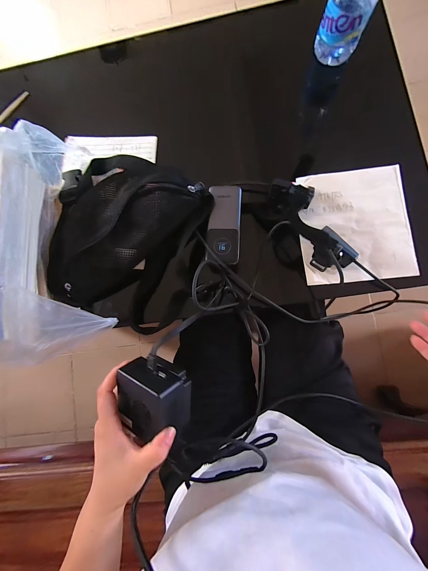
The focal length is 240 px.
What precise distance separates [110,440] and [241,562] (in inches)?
6.14

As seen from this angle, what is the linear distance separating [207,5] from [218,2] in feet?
0.164

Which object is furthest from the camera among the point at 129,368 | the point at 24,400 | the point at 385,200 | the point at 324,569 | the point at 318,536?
the point at 24,400

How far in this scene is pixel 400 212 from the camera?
0.392 metres

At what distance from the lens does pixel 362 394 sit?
0.889 m

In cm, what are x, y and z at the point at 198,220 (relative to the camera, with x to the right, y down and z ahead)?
(-2.5, -10.5, 37.7)

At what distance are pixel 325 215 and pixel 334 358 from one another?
9.95 inches

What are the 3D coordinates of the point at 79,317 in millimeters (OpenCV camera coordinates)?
(-212, 50, 369)

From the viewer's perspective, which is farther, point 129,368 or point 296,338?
point 296,338

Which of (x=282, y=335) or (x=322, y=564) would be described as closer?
(x=322, y=564)

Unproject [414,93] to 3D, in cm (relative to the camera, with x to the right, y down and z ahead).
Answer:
(89.5, -85.4, 104.9)

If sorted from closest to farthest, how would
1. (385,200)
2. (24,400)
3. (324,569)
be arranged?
(324,569) < (385,200) < (24,400)

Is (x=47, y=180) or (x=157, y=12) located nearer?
(x=47, y=180)

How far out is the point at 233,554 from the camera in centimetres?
19.4

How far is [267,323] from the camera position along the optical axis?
435 mm

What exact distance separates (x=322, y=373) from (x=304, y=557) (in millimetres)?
259

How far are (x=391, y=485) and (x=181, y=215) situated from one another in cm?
51.4

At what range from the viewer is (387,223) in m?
0.391

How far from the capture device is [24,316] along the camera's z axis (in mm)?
362

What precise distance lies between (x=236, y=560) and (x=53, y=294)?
42.3 cm

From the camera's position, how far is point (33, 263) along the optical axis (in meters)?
0.387

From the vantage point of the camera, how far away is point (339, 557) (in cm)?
17.9

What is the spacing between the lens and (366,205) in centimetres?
40.3
